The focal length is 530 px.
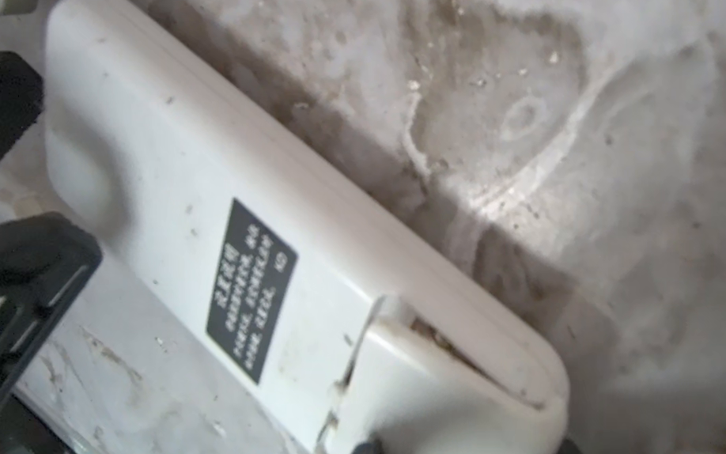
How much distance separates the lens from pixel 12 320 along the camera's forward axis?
124mm

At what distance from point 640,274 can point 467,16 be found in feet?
0.156

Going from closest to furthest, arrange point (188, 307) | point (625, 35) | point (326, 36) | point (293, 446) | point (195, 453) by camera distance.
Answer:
point (625, 35)
point (326, 36)
point (188, 307)
point (293, 446)
point (195, 453)

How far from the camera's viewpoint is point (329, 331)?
100mm

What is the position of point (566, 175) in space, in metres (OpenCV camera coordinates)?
(0.033, -0.008, 0.080)

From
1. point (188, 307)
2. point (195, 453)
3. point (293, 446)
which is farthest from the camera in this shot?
point (195, 453)

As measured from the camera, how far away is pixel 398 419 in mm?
92

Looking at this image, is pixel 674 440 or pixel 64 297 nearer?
pixel 674 440

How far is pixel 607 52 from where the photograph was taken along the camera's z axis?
0.070m

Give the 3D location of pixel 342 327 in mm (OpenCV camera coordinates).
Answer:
(-3, 16, 97)

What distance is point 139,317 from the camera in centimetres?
19.2

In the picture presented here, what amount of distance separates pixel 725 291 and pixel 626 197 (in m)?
0.019

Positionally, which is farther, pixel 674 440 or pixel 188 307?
pixel 188 307

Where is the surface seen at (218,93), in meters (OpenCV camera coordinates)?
(-0.028, -0.026, 0.112)

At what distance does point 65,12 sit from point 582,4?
109 millimetres

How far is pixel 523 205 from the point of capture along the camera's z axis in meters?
0.087

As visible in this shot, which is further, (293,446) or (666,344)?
(293,446)

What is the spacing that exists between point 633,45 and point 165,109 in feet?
0.285

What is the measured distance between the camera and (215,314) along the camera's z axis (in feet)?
0.397

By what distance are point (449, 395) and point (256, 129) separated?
0.192 feet

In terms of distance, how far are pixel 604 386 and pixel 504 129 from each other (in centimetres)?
4.5

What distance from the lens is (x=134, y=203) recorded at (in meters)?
0.127

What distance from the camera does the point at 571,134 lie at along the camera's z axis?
0.078 metres
